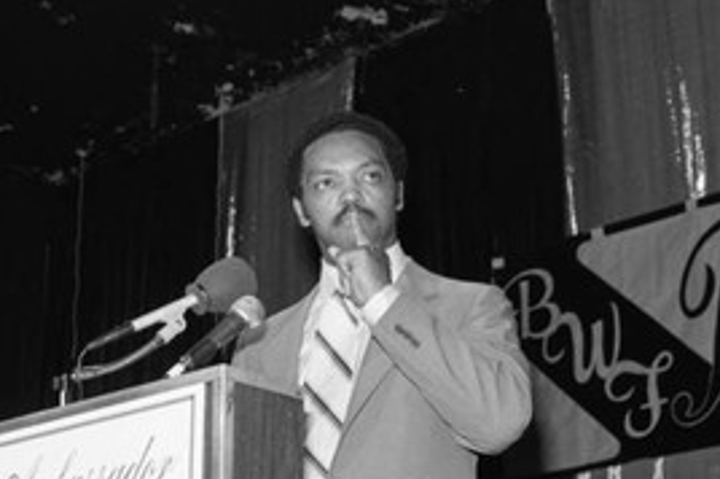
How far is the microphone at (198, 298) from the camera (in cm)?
254.9
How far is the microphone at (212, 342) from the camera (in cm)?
240.8
